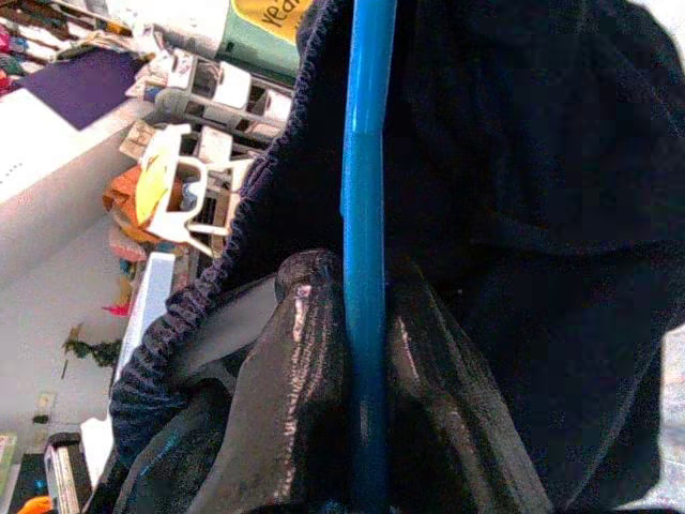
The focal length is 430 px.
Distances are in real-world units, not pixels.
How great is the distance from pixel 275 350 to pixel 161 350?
61 millimetres

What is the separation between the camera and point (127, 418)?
0.364 feet

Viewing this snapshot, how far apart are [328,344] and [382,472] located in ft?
0.067

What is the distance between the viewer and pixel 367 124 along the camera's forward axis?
0.241 feet

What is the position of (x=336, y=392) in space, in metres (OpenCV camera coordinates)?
(-0.001, 0.019, 0.059)

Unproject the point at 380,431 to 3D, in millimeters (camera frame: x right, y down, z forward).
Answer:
(5, 26, 64)

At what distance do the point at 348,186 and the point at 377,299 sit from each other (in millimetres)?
20

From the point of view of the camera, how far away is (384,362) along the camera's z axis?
6.7 cm

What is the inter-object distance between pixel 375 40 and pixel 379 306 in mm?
45

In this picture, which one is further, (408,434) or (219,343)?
(219,343)

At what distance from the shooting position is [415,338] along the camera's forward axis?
2.51 inches

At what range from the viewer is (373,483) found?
2.47 inches

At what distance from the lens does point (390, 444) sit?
0.208 ft

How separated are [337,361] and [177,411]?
2.74 inches

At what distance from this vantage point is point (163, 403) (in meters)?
0.110

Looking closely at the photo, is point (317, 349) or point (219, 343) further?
point (219, 343)

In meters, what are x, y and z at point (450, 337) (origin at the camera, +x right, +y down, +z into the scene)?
(0.016, 0.013, 0.065)

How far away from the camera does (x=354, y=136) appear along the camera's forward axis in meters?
0.074

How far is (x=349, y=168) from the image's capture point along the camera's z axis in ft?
0.246
